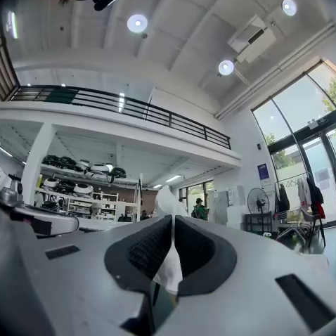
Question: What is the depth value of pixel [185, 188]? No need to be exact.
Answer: approx. 6.4m

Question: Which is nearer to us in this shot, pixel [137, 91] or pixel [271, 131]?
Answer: pixel [271, 131]

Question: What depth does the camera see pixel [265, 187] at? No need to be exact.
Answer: approx. 2.4m

